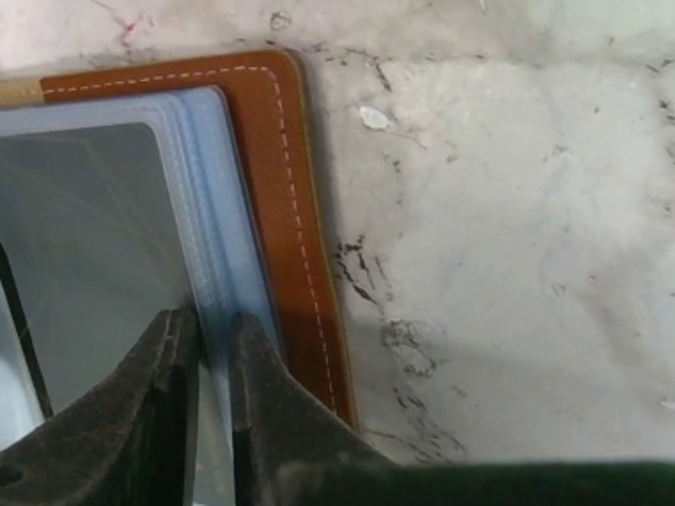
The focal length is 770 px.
Q: Is it more than 0.2 m from the camera to point (426, 154)?
A: No.
Q: Is it more than 0.09 m from the camera to point (571, 211)?
A: Yes.
Q: Is it more than 0.2 m from the camera to point (91, 167)?
A: No.
Q: Is it more than 0.34 m from the camera to point (131, 186)?
A: No.
